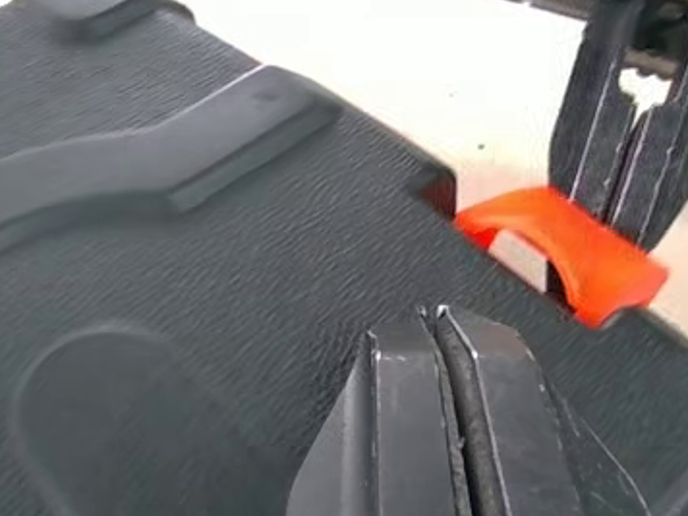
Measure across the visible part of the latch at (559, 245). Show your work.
Actual size ≈ 3.1 cm
Endpoints: (495, 197), (639, 306)
Size in the image = √((639 − 495)² + (306 − 197)²) = 181 px
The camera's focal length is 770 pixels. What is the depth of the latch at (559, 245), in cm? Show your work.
Depth = focal length × actual size ÷ size in the image = 770 × 3.1 ÷ 181 = 13.2 cm
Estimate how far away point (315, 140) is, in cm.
14.3
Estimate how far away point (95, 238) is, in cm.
12.2
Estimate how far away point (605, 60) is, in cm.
14.5
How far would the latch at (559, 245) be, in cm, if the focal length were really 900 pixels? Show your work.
Depth = focal length × actual size ÷ size in the image = 900 × 3.1 ÷ 181 = 15.4 cm
